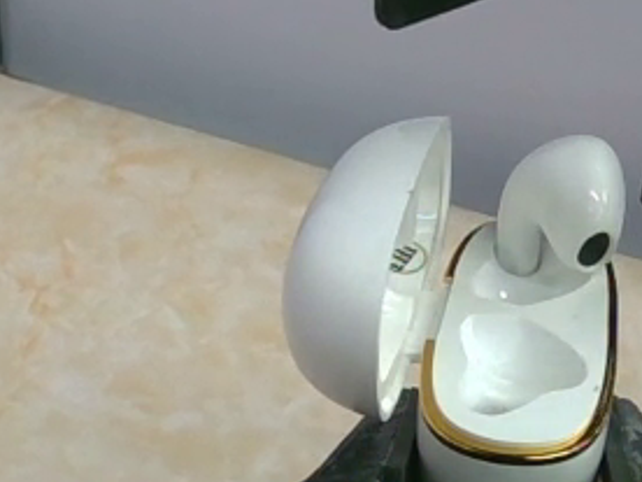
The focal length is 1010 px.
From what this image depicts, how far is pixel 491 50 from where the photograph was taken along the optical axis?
811 millimetres

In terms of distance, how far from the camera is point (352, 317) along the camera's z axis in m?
0.115

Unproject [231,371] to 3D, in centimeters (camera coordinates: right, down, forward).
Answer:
(-5.3, 8.2, 64.9)

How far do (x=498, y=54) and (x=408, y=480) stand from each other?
2.410ft

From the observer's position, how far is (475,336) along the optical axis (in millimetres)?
121

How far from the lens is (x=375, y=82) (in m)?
0.859

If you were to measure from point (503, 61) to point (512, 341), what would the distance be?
2.375ft

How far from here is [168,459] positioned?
587 mm

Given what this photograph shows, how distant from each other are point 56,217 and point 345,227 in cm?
65.1

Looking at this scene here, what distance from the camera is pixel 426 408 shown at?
114mm

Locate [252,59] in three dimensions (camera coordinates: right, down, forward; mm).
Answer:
(-53, -152, 882)

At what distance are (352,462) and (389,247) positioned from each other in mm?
25

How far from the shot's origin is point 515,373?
0.381 feet

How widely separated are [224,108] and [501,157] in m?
0.246

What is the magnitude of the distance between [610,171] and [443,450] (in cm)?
4.4

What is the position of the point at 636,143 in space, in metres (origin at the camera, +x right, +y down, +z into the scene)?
(0.264, -0.083, 0.818)

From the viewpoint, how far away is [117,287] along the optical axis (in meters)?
0.697

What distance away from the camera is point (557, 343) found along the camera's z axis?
0.392 ft
